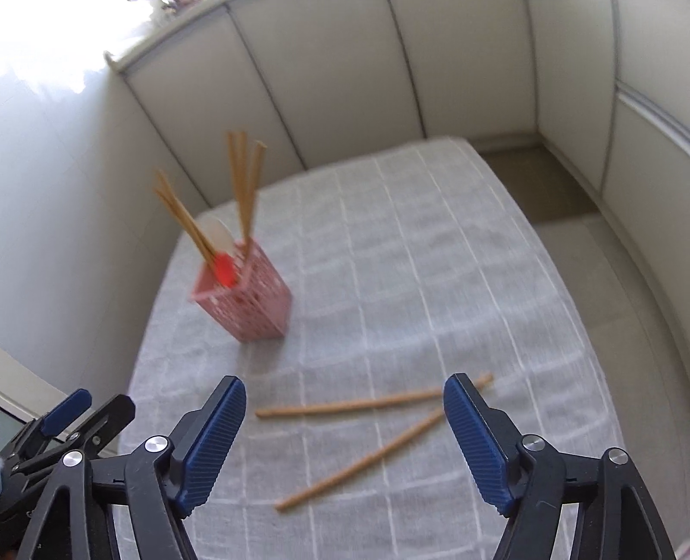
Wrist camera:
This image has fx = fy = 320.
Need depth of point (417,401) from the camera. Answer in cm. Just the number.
27.2
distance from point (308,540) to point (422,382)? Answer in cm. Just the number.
18.1
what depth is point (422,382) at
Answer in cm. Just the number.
28.0
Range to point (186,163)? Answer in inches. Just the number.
35.5
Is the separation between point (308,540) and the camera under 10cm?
No
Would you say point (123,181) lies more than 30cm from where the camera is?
Yes
